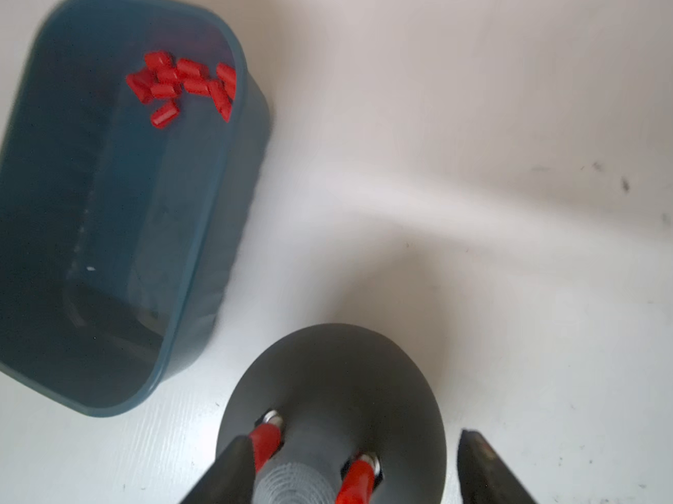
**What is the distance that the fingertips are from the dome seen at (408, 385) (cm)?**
About 7.5 centimetres

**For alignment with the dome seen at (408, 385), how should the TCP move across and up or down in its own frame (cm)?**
Right 2.7 centimetres, down 3.6 centimetres

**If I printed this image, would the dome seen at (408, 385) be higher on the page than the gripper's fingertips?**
Yes

